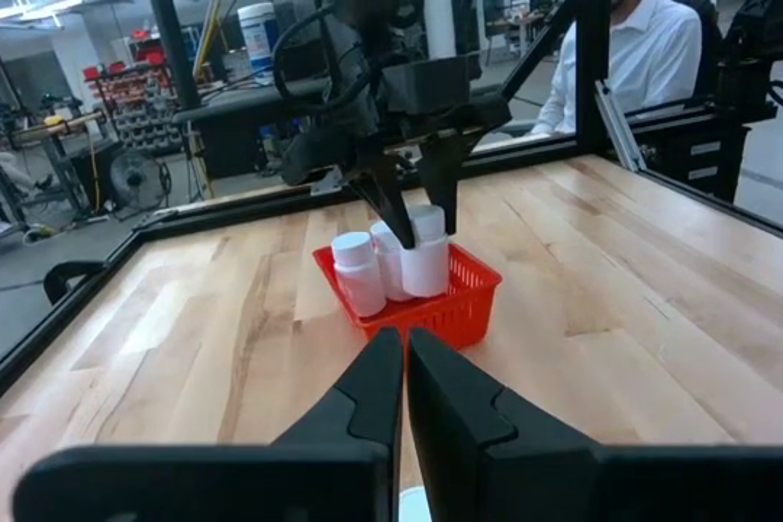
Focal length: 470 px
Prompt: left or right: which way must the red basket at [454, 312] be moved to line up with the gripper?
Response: left

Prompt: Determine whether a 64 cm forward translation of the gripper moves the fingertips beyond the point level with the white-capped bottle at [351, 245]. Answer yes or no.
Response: yes

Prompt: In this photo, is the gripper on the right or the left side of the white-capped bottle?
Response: right

